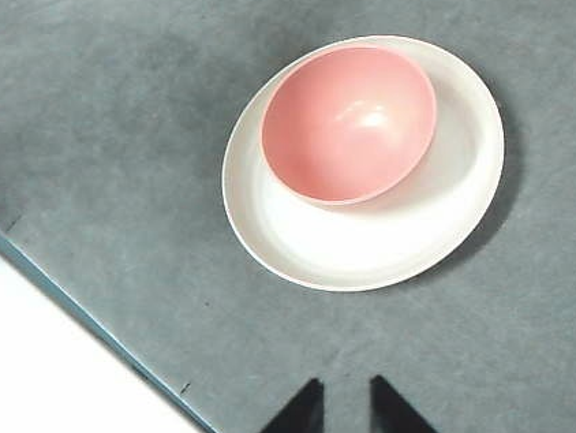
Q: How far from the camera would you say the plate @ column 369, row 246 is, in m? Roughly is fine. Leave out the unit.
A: 0.42
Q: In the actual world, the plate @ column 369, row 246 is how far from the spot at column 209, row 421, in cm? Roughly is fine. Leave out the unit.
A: 16
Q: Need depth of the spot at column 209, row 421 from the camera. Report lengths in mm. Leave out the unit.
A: 414
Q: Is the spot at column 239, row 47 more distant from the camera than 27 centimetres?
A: yes
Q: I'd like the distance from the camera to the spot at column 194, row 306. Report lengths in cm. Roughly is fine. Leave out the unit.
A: 45
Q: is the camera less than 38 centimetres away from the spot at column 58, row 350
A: no
